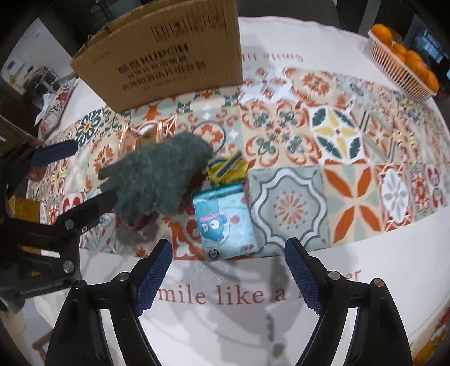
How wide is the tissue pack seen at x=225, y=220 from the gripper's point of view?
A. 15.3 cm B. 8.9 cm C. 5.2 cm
C
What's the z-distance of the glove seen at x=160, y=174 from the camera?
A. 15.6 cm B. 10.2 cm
A
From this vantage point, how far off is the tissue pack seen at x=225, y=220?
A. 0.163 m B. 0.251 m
A
